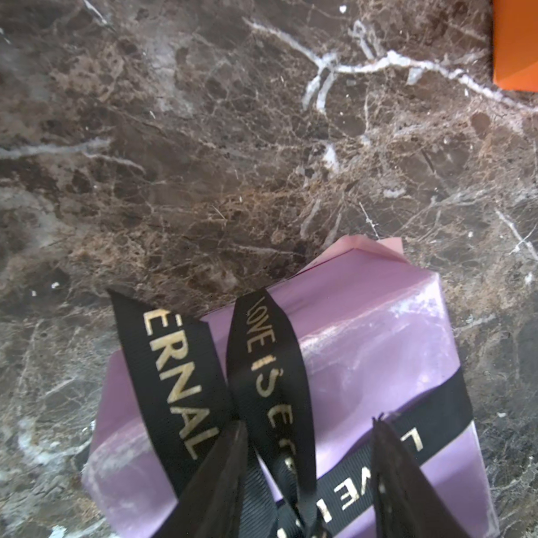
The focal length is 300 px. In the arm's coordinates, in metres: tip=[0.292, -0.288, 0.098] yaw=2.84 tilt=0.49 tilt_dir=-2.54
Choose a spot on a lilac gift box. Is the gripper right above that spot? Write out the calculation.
Lilac gift box: pixel (369, 327)
Where the gripper would land: (307, 438)
Gap right in the picture ≈ 0.025 m
Gap up in the picture ≈ 0.030 m
Picture right, in the arm's axes = (cos(yaw), sin(yaw)) = (cos(2.84), sin(2.84)) = (-0.955, 0.297)
Picture up, in the arm's axes = (-sin(yaw), cos(yaw)) = (-0.297, -0.955)
Move = gap right * picture right + gap up * picture up = 0.025 * (-0.955, 0.297) + 0.030 * (-0.297, -0.955) = (-0.033, -0.021) m
New position = tip + move = (0.292, -0.288) + (-0.033, -0.021) = (0.259, -0.309) m
Length of the move = sqrt((-0.033)^2 + (-0.021)^2) = 0.039 m
Lined up (within 0.02 m)? 0.039 >= 0.02, so no
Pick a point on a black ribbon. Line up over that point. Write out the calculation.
Black ribbon: pixel (267, 353)
Where the gripper would land: (307, 438)
Gap right in the picture ≈ -0.011 m
Gap up in the picture ≈ 0.025 m
Picture right, in the arm's axes = (cos(yaw), sin(yaw)) = (cos(2.84), sin(2.84)) = (-0.955, 0.297)
Picture up, in the arm's axes = (-sin(yaw), cos(yaw)) = (-0.297, -0.955)
Move = gap right * picture right + gap up * picture up = -0.011 * (-0.955, 0.297) + 0.025 * (-0.297, -0.955) = (0.003, -0.027) m
New position = tip + move = (0.292, -0.288) + (0.003, -0.027) = (0.295, -0.315) m
Length of the move = sqrt(0.003^2 + (-0.027)^2) = 0.027 m
Already lined up (within 0.02 m)? 0.027 >= 0.02, so no
